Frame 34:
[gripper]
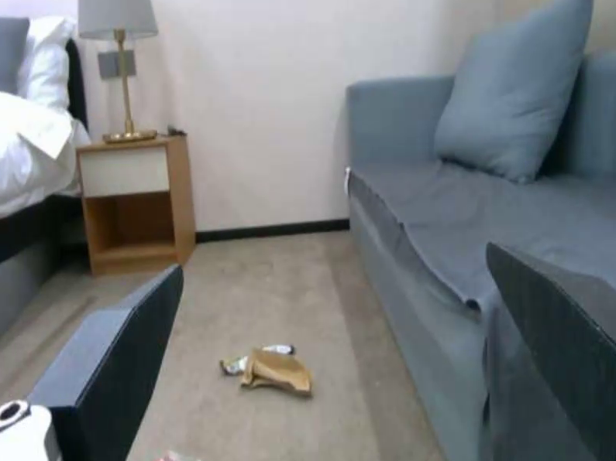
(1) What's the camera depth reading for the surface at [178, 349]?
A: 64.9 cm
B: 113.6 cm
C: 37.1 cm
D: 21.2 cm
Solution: B
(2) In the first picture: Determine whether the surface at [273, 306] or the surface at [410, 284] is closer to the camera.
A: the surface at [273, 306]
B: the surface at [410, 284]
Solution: B
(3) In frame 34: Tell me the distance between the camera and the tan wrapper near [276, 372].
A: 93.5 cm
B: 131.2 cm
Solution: A
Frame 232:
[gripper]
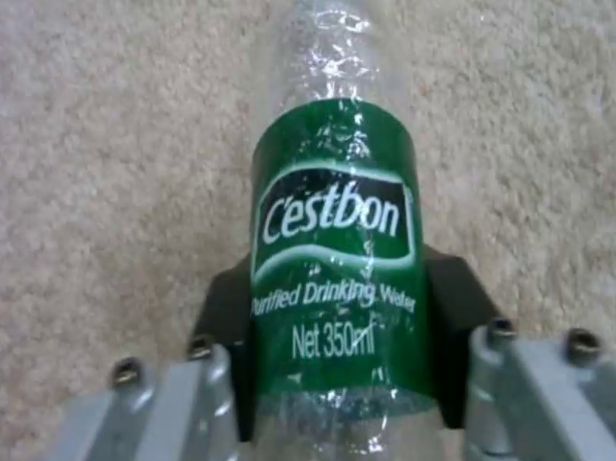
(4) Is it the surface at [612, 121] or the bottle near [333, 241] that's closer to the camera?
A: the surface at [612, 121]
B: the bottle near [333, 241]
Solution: B
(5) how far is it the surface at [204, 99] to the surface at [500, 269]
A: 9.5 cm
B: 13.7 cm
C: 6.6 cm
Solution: B
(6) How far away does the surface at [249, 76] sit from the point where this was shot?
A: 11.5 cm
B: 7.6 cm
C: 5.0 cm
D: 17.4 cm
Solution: D
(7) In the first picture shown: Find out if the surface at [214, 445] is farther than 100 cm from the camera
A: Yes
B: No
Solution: B
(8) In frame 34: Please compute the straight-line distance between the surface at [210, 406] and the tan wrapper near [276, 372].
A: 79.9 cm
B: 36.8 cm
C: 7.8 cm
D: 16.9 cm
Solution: D
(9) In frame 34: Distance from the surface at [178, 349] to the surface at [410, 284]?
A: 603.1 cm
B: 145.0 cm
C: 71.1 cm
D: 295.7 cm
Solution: C
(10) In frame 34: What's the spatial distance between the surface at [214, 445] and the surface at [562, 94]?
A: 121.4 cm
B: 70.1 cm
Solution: A
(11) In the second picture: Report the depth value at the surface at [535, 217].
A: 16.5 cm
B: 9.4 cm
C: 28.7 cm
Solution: A
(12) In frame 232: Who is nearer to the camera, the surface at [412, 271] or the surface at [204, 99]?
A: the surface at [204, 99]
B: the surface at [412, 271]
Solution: B
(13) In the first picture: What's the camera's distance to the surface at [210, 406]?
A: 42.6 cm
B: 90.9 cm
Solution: B
